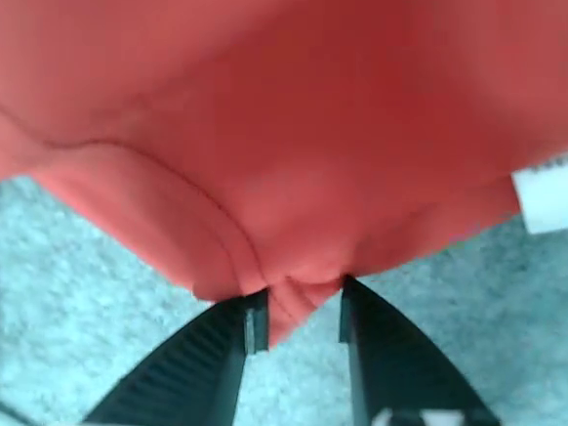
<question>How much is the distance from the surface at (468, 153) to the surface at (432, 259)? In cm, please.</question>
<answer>I'd say 3.8 centimetres.</answer>
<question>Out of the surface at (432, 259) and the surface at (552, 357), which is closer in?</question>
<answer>I'd say the surface at (432, 259).</answer>
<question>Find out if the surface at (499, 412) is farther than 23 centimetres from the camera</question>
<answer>no</answer>
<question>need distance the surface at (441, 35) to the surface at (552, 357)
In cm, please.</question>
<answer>Around 12.7 centimetres.</answer>
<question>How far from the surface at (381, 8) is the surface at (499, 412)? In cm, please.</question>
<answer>Somewhere around 15.8 centimetres.</answer>
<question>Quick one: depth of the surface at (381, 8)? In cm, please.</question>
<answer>Estimated at 8.7 centimetres.</answer>
